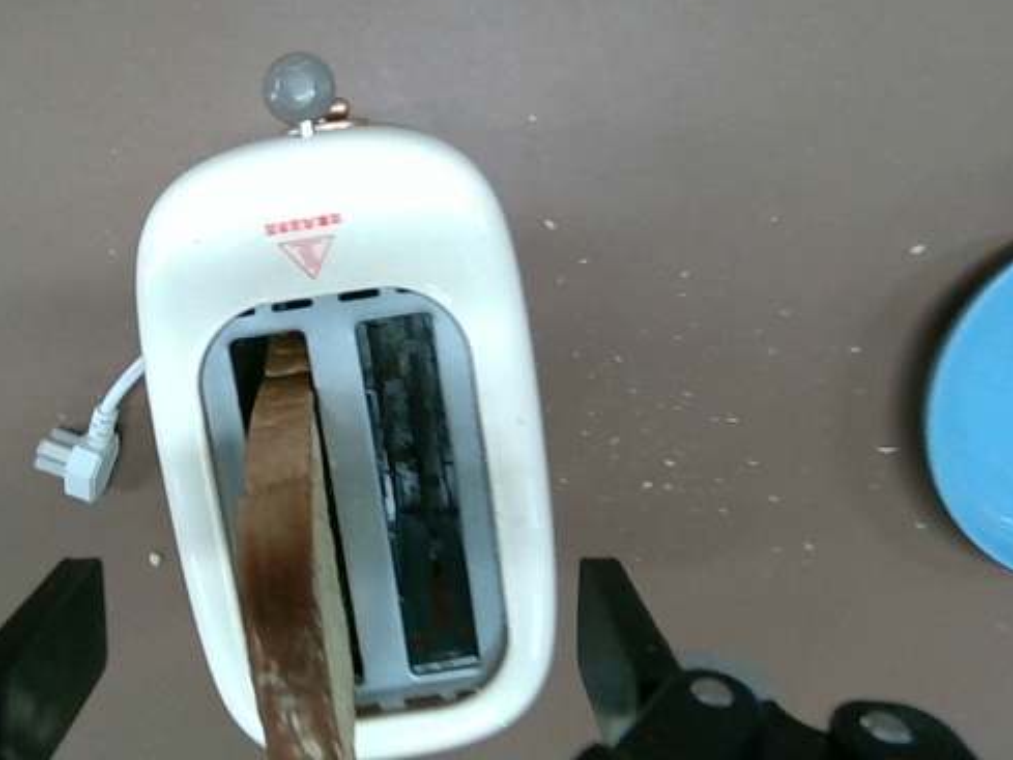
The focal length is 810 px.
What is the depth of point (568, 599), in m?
0.45
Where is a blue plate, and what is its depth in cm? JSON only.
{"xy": [989, 406], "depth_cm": 42.7}
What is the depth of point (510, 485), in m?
0.27
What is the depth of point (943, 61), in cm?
40.6
